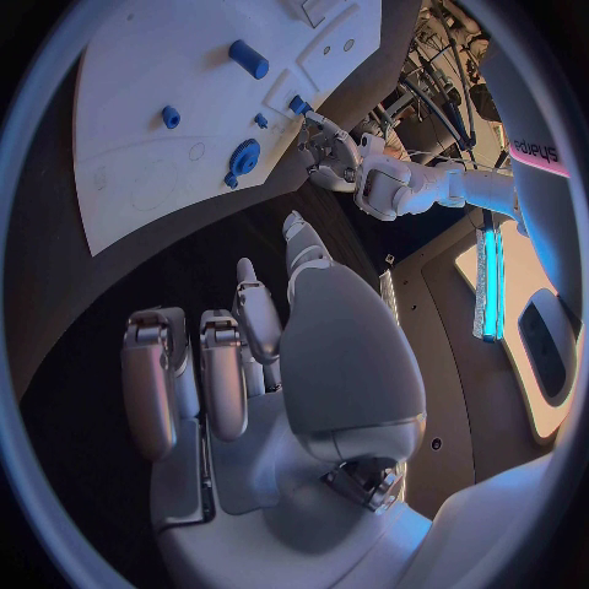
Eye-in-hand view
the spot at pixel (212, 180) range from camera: 231 mm.
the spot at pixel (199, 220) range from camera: 300 mm.
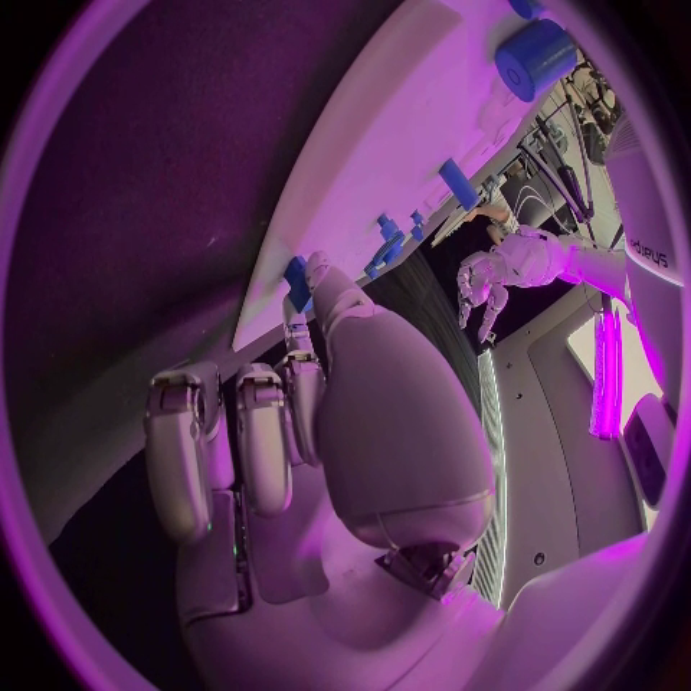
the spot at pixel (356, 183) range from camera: 76 mm.
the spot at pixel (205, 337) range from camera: 118 mm.
